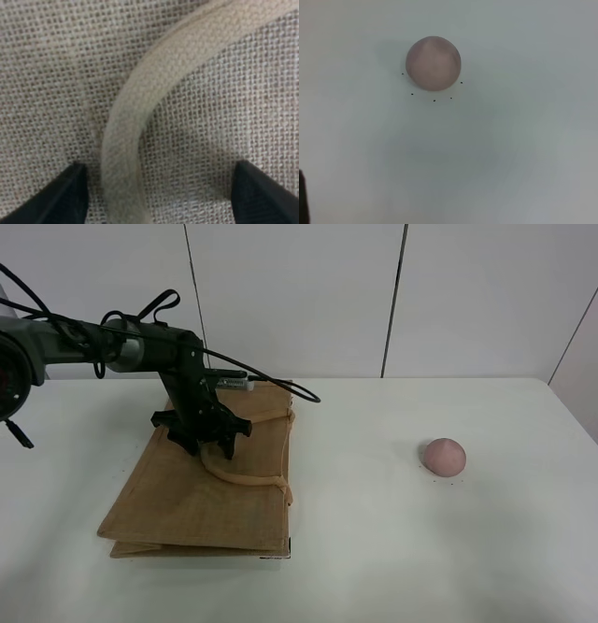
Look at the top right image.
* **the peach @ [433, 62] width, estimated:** 66mm
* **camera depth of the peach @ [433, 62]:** 475mm
